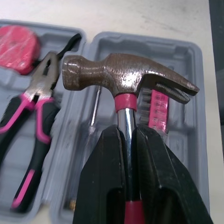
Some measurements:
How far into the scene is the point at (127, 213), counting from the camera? roughly 74 mm
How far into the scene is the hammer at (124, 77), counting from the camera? roughly 101 mm
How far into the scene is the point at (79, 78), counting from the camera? roughly 105 mm
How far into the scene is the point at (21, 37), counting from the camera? roughly 200 mm
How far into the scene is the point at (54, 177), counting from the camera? roughly 144 mm
